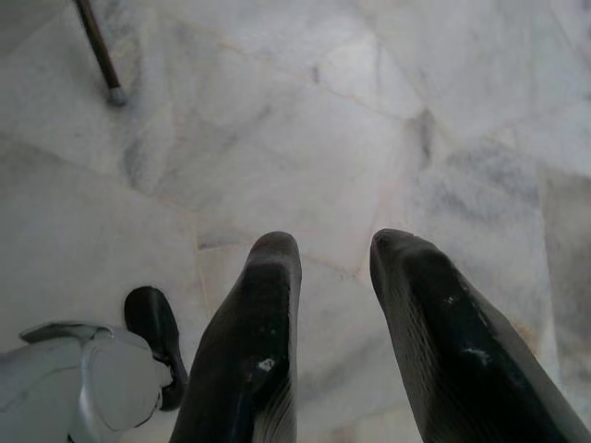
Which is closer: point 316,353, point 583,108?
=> Point 316,353
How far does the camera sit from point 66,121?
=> 25.0 inches
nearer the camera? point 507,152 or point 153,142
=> Point 153,142
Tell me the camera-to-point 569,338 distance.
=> 28.1 inches
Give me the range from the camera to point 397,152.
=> 28.0 inches
